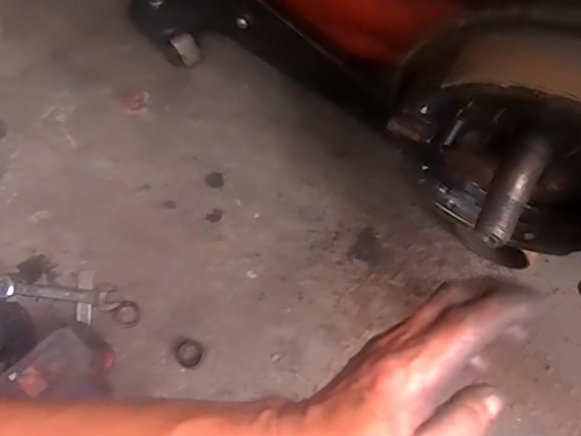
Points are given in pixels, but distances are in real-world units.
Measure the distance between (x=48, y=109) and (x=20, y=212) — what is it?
0.456 feet

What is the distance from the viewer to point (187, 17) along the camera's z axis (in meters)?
0.62

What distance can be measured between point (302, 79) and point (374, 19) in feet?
0.50

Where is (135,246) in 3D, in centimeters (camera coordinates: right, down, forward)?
(-18.4, 3.4, 61.7)

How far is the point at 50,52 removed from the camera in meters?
0.69

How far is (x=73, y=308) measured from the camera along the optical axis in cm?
59.7

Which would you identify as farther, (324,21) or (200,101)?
(200,101)

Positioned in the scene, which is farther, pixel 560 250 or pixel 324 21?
pixel 324 21

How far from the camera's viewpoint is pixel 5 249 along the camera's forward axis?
619 mm

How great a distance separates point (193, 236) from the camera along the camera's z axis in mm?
622

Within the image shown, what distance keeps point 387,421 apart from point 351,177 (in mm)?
430

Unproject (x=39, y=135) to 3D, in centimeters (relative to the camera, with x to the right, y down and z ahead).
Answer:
(-31.9, -10.4, 65.5)

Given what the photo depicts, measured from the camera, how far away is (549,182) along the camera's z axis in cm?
33.5

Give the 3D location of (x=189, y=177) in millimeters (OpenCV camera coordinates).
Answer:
(-127, -50, 646)

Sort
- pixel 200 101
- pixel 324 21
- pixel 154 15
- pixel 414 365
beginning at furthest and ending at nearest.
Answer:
pixel 200 101
pixel 154 15
pixel 324 21
pixel 414 365

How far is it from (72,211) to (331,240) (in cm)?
31.6

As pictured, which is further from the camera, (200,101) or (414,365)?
(200,101)

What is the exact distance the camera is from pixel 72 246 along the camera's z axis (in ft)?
2.03

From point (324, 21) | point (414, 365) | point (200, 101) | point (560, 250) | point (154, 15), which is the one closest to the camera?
point (414, 365)

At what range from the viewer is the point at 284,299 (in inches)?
23.60

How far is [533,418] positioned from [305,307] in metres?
0.27

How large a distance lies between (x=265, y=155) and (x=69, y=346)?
1.015ft

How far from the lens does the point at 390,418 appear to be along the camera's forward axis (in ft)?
0.77
